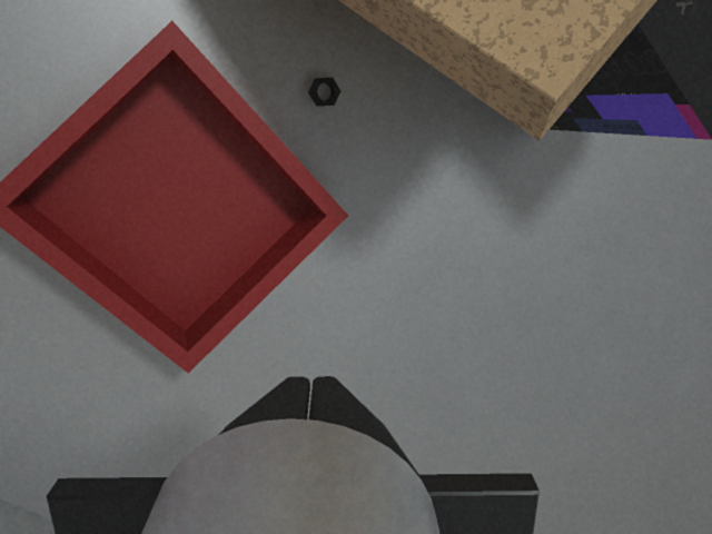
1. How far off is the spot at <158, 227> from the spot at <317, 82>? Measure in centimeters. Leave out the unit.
10.1
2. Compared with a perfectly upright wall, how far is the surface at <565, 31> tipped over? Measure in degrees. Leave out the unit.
53
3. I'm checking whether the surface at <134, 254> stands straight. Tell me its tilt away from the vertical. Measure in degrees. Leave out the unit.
90
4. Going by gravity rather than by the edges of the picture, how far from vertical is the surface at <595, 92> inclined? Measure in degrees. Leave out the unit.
0
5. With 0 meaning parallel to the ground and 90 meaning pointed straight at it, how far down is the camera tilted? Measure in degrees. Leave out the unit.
66
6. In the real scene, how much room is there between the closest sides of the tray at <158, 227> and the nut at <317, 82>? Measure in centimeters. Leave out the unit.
2.7
